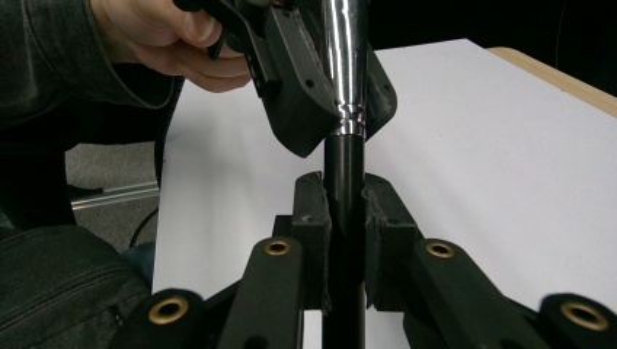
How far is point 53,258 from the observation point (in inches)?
10.02

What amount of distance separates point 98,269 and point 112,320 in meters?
0.047

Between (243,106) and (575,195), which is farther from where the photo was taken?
(243,106)

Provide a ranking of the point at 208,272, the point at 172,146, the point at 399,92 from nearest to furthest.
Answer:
the point at 208,272 < the point at 172,146 < the point at 399,92

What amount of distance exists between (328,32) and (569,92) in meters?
0.466

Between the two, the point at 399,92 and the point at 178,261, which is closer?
the point at 178,261

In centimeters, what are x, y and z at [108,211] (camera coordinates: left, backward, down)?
(64.6, -101.8, 11.6)

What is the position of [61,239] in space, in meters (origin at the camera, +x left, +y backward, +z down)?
(0.211, -0.269, 0.055)

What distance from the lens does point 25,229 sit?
0.379 meters

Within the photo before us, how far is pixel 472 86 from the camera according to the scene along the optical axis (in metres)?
0.414

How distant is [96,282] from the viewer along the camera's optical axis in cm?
24.9

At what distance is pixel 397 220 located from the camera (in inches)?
2.96

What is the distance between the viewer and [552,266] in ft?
0.717

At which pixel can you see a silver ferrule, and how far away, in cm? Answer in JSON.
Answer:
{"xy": [345, 66], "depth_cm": 7.8}

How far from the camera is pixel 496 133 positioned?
33.7 cm

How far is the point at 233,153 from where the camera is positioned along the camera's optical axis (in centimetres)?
31.9

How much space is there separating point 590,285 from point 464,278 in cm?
22.0

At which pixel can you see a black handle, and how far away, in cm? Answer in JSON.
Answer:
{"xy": [345, 175], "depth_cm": 8.9}

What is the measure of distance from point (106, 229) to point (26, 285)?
0.840 meters
